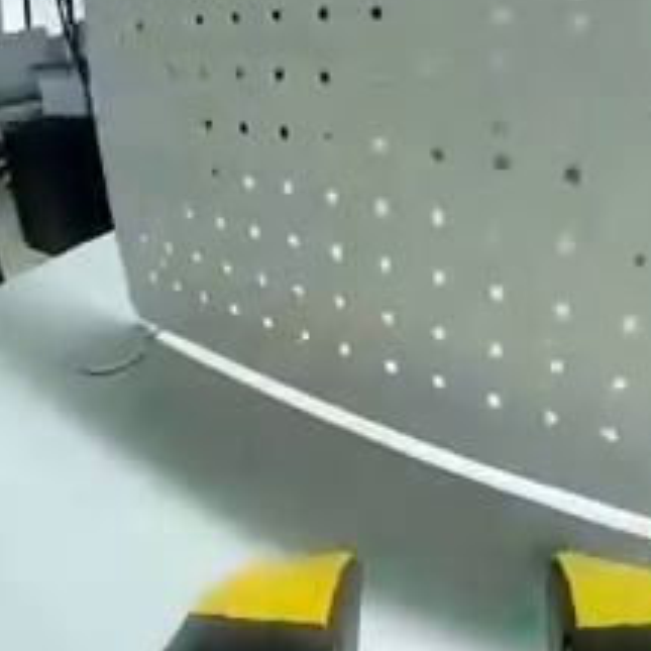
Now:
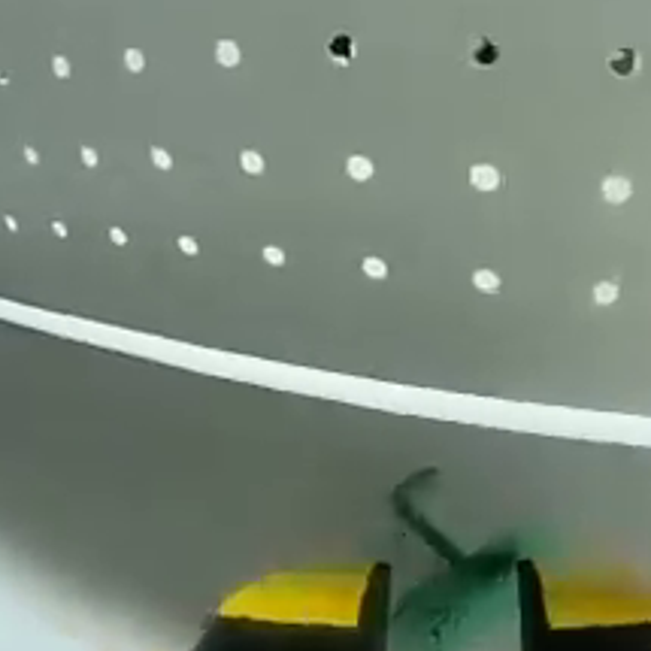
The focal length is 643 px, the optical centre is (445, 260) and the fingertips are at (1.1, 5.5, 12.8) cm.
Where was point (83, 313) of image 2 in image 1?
[307, 389]
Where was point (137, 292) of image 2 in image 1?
[348, 376]
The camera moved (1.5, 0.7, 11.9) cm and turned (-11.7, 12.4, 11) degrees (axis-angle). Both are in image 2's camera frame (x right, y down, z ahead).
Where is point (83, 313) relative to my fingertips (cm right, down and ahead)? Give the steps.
Same point in image 1: (307, 389)
Lens distortion: too large to triangulate
Depth by eye: about 19.2 cm
Right of the camera: about -12.2 cm
Down from the camera: about 1.8 cm
From the fingertips = (right, down, depth) - fingertips = (-12.2, 1.8, 19.2) - (1.1, 5.5, 12.8) = (-13.3, -3.7, 6.4) cm
Between the fingers? no
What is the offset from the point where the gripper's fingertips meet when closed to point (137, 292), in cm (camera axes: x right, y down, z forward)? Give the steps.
Same point in image 1: (348, 376)
Lens distortion: too large to triangulate
Depth by eye: about 17.5 cm
Right of the camera: about -9.1 cm
Down from the camera: about 0.9 cm
From the fingertips = (right, down, depth) - fingertips = (-9.1, 0.9, 17.5) - (1.1, 5.5, 12.8) = (-10.2, -4.6, 4.7) cm
Between the fingers? no
